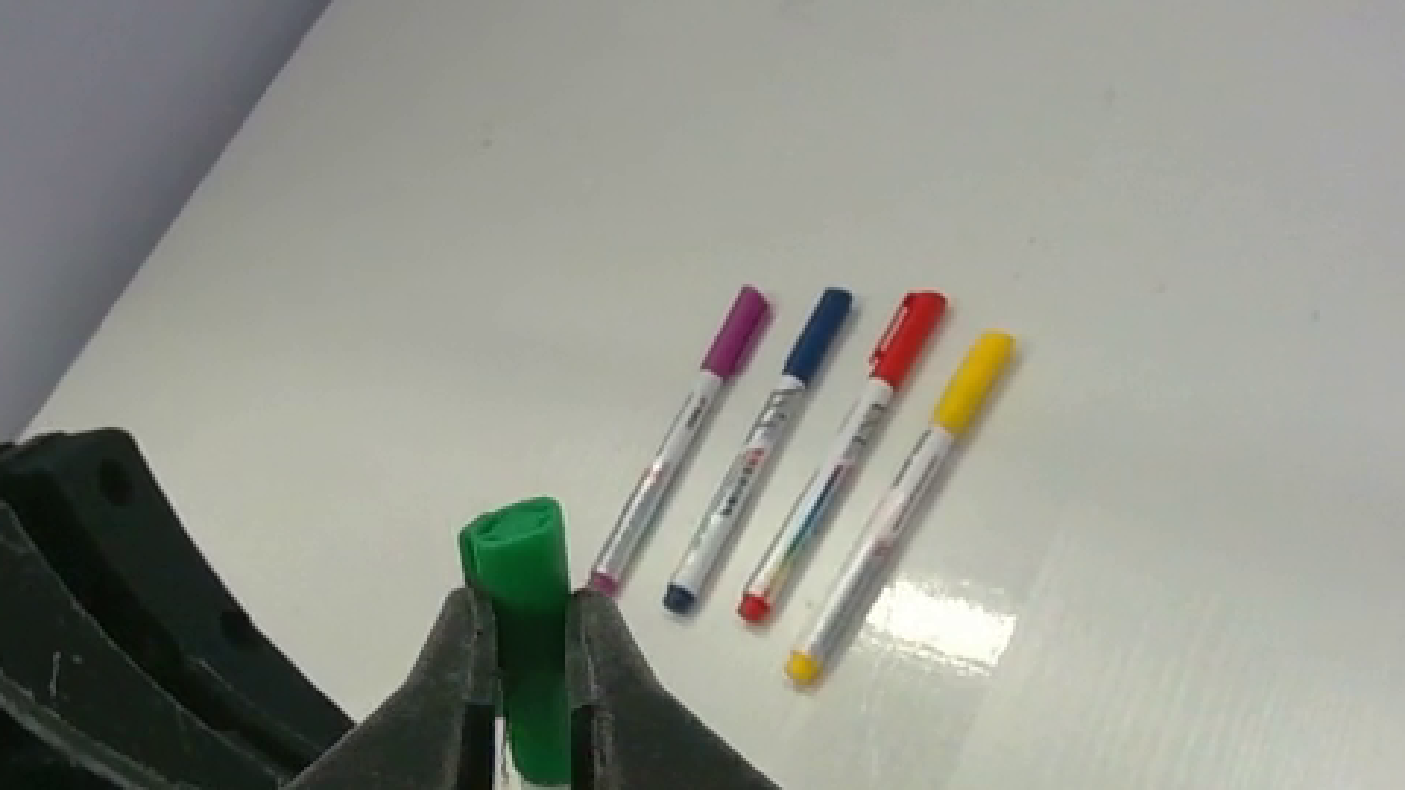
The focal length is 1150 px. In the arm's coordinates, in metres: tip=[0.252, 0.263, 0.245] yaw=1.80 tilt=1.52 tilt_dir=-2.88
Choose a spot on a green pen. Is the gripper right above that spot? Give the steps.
Green pen: at (513, 554)
Going straight down, the gripper lands at: (534, 617)
Gap right in the image ≈ 0.003 m
Gap up in the image ≈ 0.001 m
Image right, in the arm's axes = (cos(yaw), sin(yaw)) = (cos(1.80), sin(1.80)) = (-0.227, 0.974)
Image up, in the arm's axes = (-sin(yaw), cos(yaw)) = (-0.974, -0.227)
Move = gap right × image right + gap up × image up = 0.003 × (-0.227, 0.974) + 0.001 × (-0.974, -0.227) = (-0.002, 0.003) m
Goal = tip + move = (0.252, 0.263) + (-0.002, 0.003) = (0.250, 0.266) m
Distance to move = √((-0.002)² + 0.003²) = 0.004 m
Lined up (within 0.02 m)? 0.004 < 0.02, so yes
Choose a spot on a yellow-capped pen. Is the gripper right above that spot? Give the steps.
Yellow-capped pen: at (987, 355)
Going straight down, the gripper lands at: (534, 617)
Gap right in the image ≈ 0.054 m
Gap up in the image ≈ 0.198 m
Image right, in the arm's axes = (cos(yaw), sin(yaw)) = (cos(1.80), sin(1.80)) = (-0.227, 0.974)
Image up, in the arm's axes = (-sin(yaw), cos(yaw)) = (-0.974, -0.227)
Move = gap right × image right + gap up × image up = 0.054 × (-0.227, 0.974) + 0.198 × (-0.974, -0.227) = (-0.205, 0.008) m
Goal = tip + move = (0.252, 0.263) + (-0.205, 0.008) = (0.047, 0.271) m
Distance to move = √((-0.205)² + 0.008²) = 0.205 m
Lined up (within 0.02 m)? 0.205 ≥ 0.02, so no
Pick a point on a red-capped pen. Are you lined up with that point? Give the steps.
Red-capped pen: at (905, 335)
Going straight down, the gripper lands at: (534, 617)
Gap right in the image ≈ 0.030 m
Gap up in the image ≈ 0.217 m
Image right, in the arm's axes = (cos(yaw), sin(yaw)) = (cos(1.80), sin(1.80)) = (-0.227, 0.974)
Image up, in the arm's axes = (-sin(yaw), cos(yaw)) = (-0.974, -0.227)
Move = gap right × image right + gap up × image up = 0.030 × (-0.227, 0.974) + 0.217 × (-0.974, -0.227) = (-0.218, -0.020) m
Goal = tip + move = (0.252, 0.263) + (-0.218, -0.020) = (0.034, 0.243) m
Distance to move = √((-0.218)² + (-0.020)²) = 0.219 m
Lined up (within 0.02 m)? 0.219 ≥ 0.02, so no
